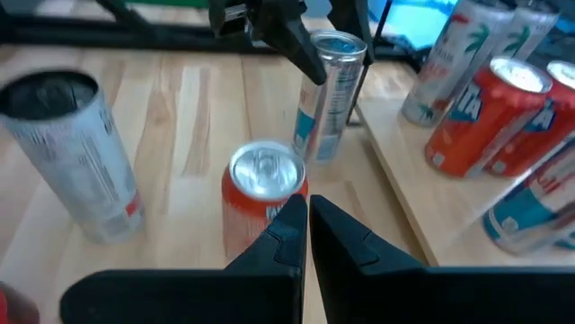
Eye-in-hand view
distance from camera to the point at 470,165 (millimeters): 315
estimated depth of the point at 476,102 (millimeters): 277
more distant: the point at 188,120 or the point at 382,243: point at 188,120
